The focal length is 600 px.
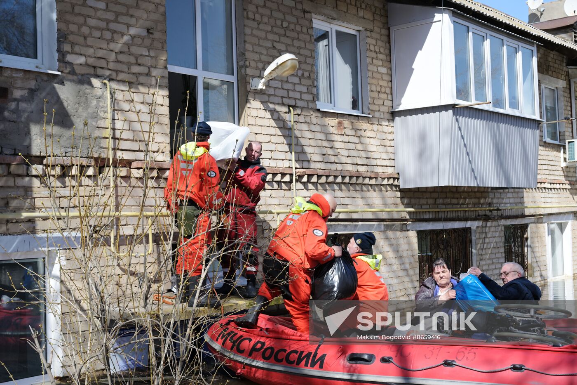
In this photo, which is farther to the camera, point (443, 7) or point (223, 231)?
point (443, 7)

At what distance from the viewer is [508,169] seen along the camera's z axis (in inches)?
422

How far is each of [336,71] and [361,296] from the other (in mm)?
4466

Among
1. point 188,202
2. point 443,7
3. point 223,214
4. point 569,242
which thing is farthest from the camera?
point 569,242

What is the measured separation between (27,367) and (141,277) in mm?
2121

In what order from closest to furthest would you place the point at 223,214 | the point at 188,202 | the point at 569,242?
the point at 223,214 < the point at 188,202 < the point at 569,242

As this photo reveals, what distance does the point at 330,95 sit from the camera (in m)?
9.29

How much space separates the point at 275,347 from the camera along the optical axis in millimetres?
5840

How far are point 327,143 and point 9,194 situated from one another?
465 centimetres

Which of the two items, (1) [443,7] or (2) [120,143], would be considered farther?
(1) [443,7]

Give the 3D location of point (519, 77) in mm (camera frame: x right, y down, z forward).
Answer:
(4233, -2111, 10992)

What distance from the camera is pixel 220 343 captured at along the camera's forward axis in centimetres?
639

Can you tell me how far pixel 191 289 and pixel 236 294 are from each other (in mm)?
1221

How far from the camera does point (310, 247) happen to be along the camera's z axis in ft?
18.8

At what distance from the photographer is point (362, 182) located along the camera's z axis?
937 cm

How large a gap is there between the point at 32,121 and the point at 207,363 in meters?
3.25

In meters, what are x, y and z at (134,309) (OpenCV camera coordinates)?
(-1.08, 0.82, 4.20)

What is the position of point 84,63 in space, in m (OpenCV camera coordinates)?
(-2.14, -1.35, 6.29)

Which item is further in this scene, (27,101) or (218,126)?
(218,126)

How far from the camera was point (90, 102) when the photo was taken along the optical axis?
632cm

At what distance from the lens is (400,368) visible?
5012 mm

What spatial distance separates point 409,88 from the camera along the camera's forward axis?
32.0ft

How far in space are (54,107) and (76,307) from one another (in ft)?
8.72
